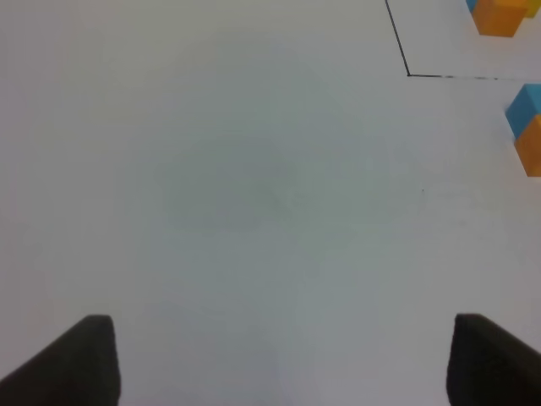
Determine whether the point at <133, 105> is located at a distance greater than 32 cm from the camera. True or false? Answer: true
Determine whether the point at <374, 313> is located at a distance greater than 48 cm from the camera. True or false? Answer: false
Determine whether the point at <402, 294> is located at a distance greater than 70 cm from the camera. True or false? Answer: false
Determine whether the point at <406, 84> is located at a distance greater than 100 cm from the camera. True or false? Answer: false
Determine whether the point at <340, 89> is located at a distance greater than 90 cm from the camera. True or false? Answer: false
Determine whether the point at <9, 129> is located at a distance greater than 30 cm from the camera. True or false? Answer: true
